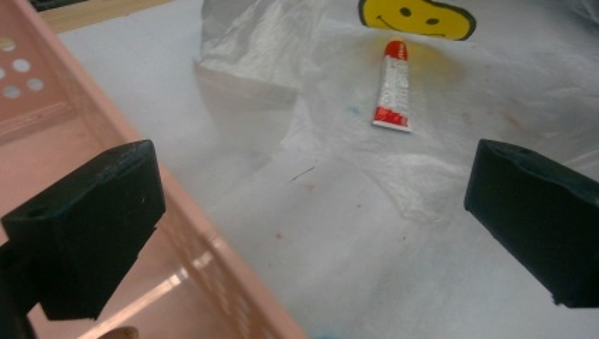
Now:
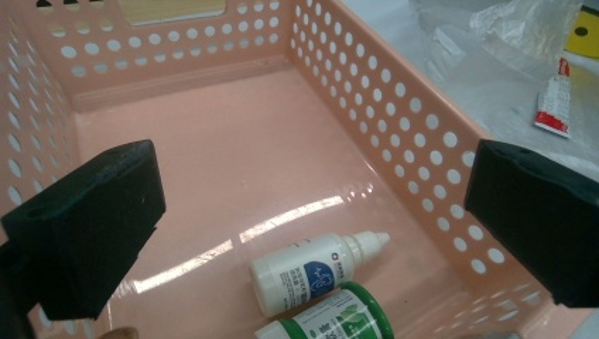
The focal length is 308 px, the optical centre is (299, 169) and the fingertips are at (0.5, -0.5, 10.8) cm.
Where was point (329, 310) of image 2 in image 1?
out of view
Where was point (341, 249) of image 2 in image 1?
out of view
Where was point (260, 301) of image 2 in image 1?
out of view
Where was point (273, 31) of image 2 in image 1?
[29, 77]
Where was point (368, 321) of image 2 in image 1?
out of view
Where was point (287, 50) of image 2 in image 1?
[64, 95]
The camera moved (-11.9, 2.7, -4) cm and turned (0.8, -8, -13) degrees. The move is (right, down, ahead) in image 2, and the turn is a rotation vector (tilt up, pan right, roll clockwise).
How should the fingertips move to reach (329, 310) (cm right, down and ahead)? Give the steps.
In image 1: out of view, so can't triangulate
Estimated depth ≈ 14.0 cm
Right of the camera = (x − centre x) × depth ÷ focal length = (329 − 299) × 14.0 ÷ 308 = 1.4 cm
Down from the camera = (y − centre y) × depth ÷ focal length = (310 − 169) × 14.0 ÷ 308 = 6.4 cm
Offset = (right, down, depth) − fingertips = (1.4, 6.4, 14.0) − (0.5, -0.5, 10.8) = (0.9, 6.9, 3.2) cm
Between the fingers? no
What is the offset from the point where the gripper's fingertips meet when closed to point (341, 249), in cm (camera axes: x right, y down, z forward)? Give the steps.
In image 1: out of view, so can't triangulate
Estimated depth ≈ 16.4 cm
Right of the camera = (x − centre x) × depth ÷ focal length = (341 − 299) × 16.4 ÷ 308 = 2.2 cm
Down from the camera = (y − centre y) × depth ÷ focal length = (249 − 169) × 16.4 ÷ 308 = 4.3 cm
Offset = (right, down, depth) − fingertips = (2.2, 4.3, 16.4) − (0.5, -0.5, 10.8) = (1.7, 4.8, 5.6) cm
Between the fingers? no
